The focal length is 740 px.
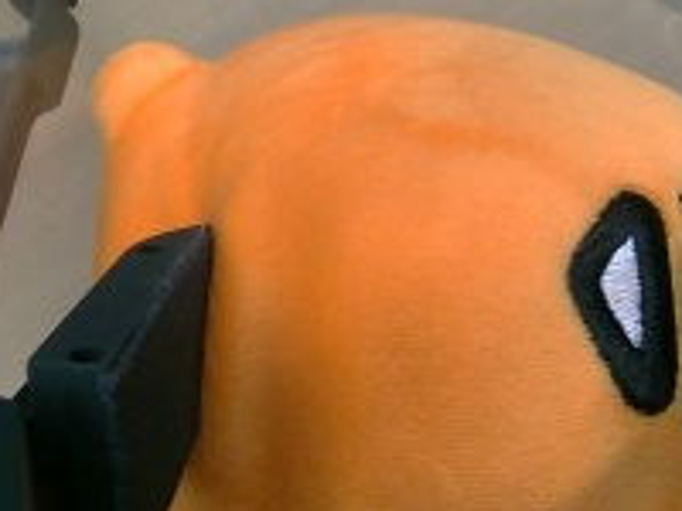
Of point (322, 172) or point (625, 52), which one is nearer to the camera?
point (322, 172)

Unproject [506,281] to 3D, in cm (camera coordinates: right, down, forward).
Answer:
(2.2, 0.3, 9.5)

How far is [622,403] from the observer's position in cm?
9.2

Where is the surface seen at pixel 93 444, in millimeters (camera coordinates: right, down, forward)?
(-22, 17, 69)

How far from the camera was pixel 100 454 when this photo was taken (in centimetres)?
6.9

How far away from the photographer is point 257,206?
0.11m

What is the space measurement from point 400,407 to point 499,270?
0.02m

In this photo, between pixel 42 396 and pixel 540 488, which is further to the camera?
pixel 540 488

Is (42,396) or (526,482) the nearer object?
(42,396)

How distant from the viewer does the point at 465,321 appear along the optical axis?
0.311 ft

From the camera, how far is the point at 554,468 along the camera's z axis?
0.09 m

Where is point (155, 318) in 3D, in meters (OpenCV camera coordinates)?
(-0.020, 0.007, 0.080)

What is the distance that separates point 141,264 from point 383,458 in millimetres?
38

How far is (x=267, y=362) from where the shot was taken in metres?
0.10

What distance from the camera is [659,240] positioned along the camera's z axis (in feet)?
0.32

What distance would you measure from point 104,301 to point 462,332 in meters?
0.04

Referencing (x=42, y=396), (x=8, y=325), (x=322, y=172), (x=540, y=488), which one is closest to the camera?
(x=42, y=396)

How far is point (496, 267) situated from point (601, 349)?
0.056ft

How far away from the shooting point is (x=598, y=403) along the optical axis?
0.09m

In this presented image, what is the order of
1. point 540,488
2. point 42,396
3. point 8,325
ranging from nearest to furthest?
point 42,396 → point 540,488 → point 8,325

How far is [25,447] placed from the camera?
0.07 meters

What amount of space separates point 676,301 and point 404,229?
0.04 metres

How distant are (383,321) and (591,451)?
0.03m
